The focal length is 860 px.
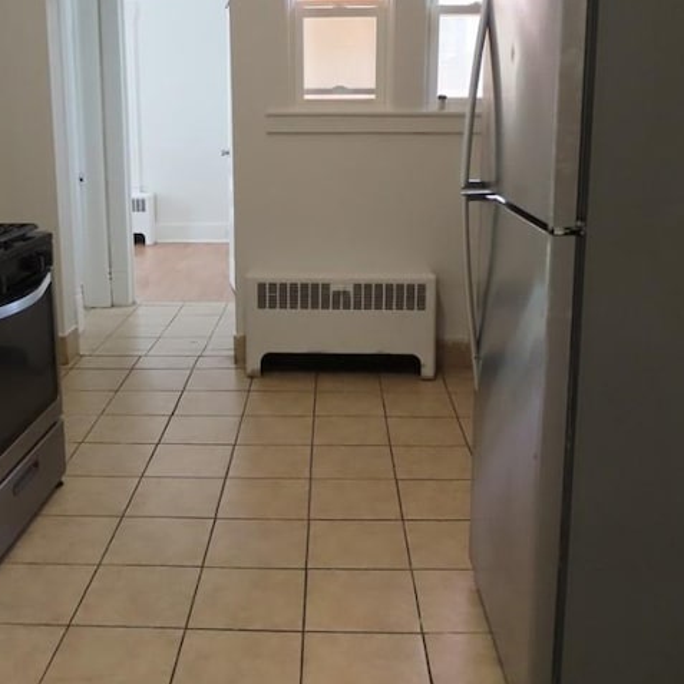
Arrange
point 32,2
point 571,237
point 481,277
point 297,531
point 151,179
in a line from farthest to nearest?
point 151,179 → point 32,2 → point 297,531 → point 481,277 → point 571,237

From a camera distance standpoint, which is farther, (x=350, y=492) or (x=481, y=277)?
(x=350, y=492)

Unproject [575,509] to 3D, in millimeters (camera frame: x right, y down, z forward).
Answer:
(459, 329, 1745)

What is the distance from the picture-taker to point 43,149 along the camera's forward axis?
14.2 feet

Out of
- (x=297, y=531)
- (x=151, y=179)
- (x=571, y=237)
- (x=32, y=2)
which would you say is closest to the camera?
(x=571, y=237)

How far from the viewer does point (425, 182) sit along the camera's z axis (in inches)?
173

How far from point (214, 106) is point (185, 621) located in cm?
684

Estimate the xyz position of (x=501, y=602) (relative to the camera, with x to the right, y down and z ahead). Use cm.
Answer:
(38, 63, 213)

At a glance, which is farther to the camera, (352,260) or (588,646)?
(352,260)

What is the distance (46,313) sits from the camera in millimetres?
2912

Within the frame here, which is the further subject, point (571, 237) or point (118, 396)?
point (118, 396)

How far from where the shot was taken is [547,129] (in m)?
1.62

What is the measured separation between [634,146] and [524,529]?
32.4 inches

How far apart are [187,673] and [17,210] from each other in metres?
3.01

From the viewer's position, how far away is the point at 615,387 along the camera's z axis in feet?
5.50

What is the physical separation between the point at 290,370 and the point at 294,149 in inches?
45.2

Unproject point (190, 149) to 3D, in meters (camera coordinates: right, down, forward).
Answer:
(-1.53, -1.93, 8.51)

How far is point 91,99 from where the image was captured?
529 cm

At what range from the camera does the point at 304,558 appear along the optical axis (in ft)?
8.82

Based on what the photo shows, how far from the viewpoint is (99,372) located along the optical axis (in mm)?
4503

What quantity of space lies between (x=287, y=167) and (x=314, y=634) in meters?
2.66

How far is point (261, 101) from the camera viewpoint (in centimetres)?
428

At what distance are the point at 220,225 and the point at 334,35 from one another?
4496 mm
